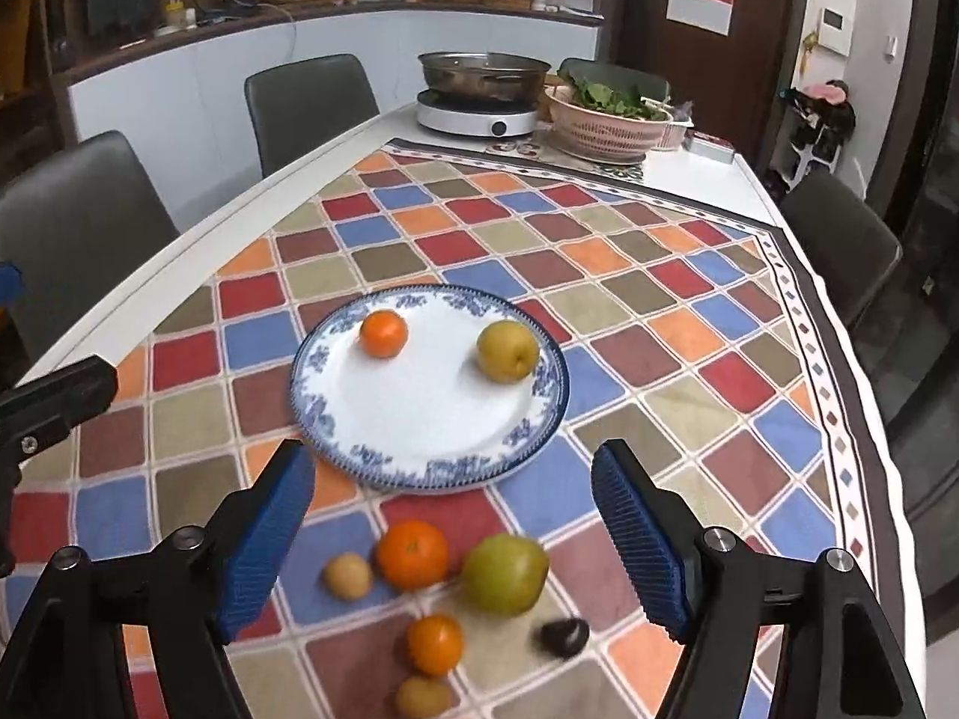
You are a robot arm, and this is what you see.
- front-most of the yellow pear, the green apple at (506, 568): The green apple
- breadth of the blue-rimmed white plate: 216 millimeters
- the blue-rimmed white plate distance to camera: 335 millimeters
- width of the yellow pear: 48 millimeters
